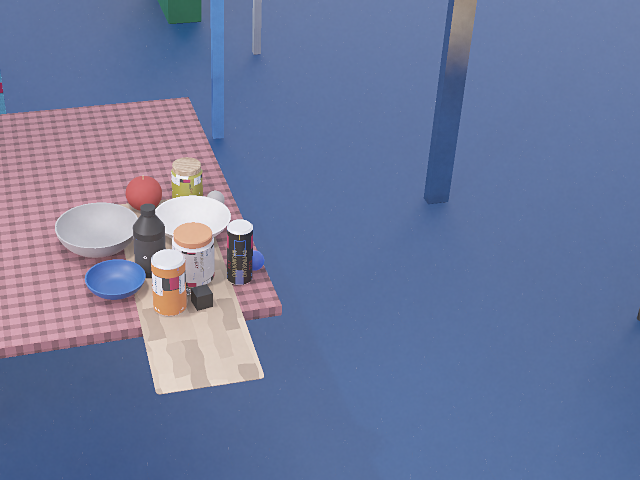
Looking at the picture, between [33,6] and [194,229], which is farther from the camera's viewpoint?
[33,6]

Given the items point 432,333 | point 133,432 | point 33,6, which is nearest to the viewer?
point 133,432

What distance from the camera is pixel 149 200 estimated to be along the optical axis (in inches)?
90.80

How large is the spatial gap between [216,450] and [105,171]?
751mm

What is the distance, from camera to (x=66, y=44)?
4.569m

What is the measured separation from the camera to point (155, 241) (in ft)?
6.857

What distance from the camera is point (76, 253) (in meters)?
2.153

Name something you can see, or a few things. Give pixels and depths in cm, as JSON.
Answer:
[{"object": "block", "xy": [201, 297], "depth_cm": 204.3}, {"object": "bowl", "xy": [193, 212], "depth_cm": 233.1}]

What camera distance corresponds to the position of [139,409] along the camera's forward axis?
270.5cm

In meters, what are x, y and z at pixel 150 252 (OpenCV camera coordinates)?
(-0.346, 0.025, 2.101)

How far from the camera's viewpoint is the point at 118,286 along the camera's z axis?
210.3 centimetres

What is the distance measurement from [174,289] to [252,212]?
5.019 ft

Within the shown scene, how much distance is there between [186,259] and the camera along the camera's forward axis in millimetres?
2073

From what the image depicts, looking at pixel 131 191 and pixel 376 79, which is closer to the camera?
pixel 131 191

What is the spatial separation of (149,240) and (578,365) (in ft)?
4.682

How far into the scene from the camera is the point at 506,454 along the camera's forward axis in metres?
2.638

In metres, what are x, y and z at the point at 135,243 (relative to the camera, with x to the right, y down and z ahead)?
(-0.377, 0.007, 2.102)

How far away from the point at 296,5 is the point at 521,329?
8.443 feet
